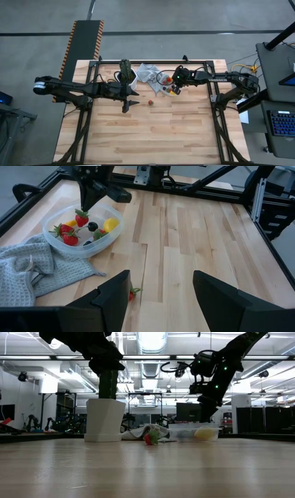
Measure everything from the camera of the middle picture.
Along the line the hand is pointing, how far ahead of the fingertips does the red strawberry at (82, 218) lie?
~280 mm.
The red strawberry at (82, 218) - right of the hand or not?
No.
